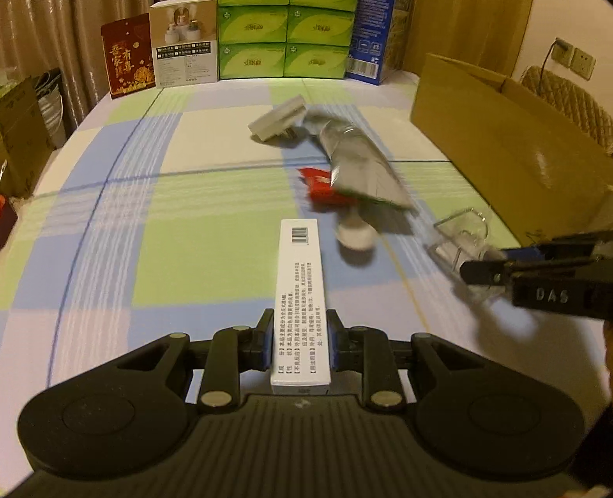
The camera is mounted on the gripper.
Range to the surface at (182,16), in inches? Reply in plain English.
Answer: The surface at (182,16) lies at roughly 14.6 in from the camera.
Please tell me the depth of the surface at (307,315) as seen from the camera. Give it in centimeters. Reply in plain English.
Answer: The camera is separated from the surface at (307,315) by 13.1 cm.
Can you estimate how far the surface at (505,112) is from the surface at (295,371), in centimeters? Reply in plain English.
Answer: The surface at (505,112) lies at a distance from the surface at (295,371) of about 34.1 cm.
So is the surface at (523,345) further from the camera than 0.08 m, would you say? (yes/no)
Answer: yes
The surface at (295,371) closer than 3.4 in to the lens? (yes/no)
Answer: no
